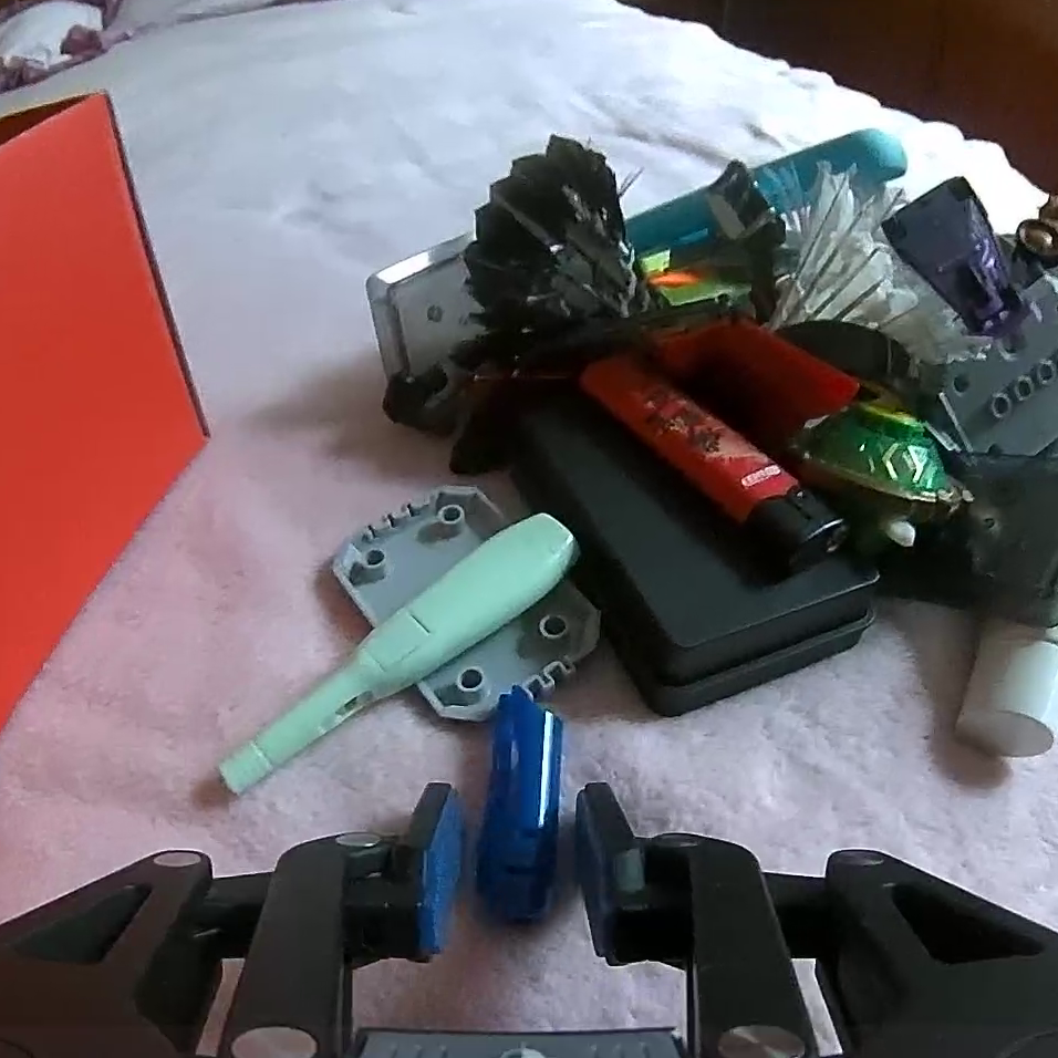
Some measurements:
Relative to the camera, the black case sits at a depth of 7.0 inches.
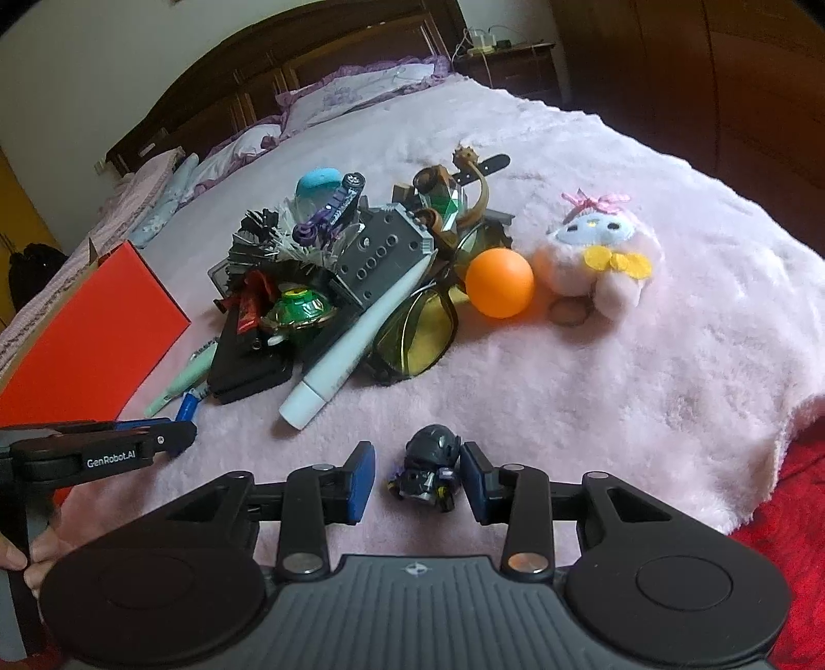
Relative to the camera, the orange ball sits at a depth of 8.1 inches.
